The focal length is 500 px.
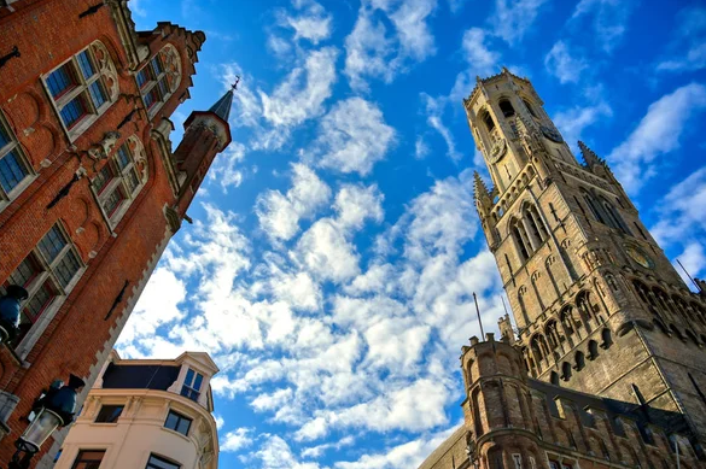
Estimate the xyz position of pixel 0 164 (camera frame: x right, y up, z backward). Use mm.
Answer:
(-8647, 1718, -12403)

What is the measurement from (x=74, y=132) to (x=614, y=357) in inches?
1224

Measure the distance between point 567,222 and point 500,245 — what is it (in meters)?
10.1

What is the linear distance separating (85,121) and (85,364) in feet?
24.7

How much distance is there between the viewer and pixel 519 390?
2052cm

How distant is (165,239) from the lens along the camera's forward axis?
2176 cm

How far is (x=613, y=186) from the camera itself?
51.6 metres

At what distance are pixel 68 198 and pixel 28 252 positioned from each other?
2214mm

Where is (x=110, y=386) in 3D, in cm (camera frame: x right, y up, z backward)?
(-1132, -710, -2353)

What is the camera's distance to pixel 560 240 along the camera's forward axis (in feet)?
136

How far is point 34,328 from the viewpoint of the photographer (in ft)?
44.5

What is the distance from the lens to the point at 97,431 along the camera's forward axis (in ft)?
69.1

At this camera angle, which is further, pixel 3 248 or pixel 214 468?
pixel 214 468

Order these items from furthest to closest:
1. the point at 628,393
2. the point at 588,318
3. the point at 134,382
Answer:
1. the point at 588,318
2. the point at 628,393
3. the point at 134,382

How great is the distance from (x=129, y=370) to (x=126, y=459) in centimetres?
565

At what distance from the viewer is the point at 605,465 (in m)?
19.8

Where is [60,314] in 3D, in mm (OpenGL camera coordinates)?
(-8346, -2277, -14422)

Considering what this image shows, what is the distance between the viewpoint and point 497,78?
69264mm

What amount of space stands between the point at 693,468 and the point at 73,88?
1128 inches

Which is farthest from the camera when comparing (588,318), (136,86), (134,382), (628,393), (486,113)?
(486,113)

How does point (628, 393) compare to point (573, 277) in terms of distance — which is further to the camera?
point (573, 277)

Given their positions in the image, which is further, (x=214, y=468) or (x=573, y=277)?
(x=573, y=277)

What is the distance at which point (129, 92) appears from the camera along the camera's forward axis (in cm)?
1885
